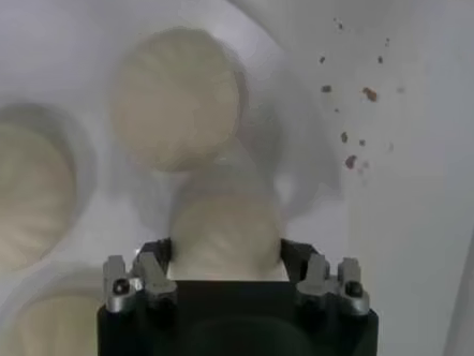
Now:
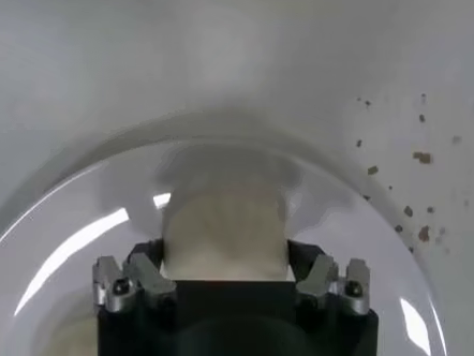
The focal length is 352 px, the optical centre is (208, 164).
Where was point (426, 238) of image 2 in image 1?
[351, 166]
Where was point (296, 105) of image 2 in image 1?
[279, 2]
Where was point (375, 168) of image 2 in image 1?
[329, 89]
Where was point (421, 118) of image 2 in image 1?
[380, 60]
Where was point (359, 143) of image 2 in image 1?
[323, 60]
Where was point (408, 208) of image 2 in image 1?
[344, 134]
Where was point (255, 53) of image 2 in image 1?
out of view
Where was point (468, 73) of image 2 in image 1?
[427, 36]
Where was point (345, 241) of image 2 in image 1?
[285, 139]
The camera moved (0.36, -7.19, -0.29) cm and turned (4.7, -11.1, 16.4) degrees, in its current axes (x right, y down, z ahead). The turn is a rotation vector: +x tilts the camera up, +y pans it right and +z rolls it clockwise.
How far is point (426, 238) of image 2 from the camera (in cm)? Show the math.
In image 1: (351, 166)
Lens distortion: small
Without the rotation = (351, 166) rotated by (-4.7, 11.1, -16.4) degrees = (436, 141)
Disparity in y = 141 − 238 = -97 px
Pixels from centre = 141 − 164 = -23 px
Depth = (focal length × move down − pixels from centre × move ahead) / disparity = (352 × (-7.19) − (-23) × (-0.29)) / (-97) = (-2530.88 − 6.67) / (-97) = -2537.55 / (-97) = 26.2 cm
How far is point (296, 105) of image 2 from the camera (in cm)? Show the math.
In image 1: (279, 2)
Lens distortion: small
Without the rotation = (279, 2) rotated by (-4.7, 11.1, -16.4) degrees = (302, 6)
Disparity in y = 6 − 105 = -99 px
Pixels from centre = 6 − 164 = -158 px
Depth = (focal length × move down − pixels from centre × move ahead) / disparity = (352 × (-7.19) − (-158) × (-0.29)) / (-99) = (-2530.88 − 45.82) / (-99) = -2576.7 / (-99) = 26.0 cm
